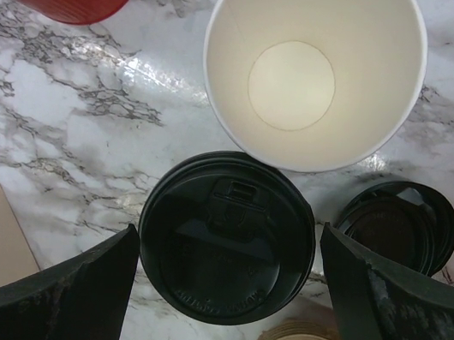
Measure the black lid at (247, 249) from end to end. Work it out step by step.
Physical size ~ 8.1 cm
Edge pixels: (146, 201), (306, 278)
Apparent size = sqrt((306 - 146)**2 + (278 - 201)**2) = 178 px
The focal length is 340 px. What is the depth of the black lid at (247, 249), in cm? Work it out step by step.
Depth = focal length * physical size / apparent size = 340 * 8.1 / 178 = 15.5 cm
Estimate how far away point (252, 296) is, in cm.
16.0
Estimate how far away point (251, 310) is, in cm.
16.3
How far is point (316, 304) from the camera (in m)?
0.29
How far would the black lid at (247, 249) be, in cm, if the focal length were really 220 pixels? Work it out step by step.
Depth = focal length * physical size / apparent size = 220 * 8.1 / 178 = 10.0 cm
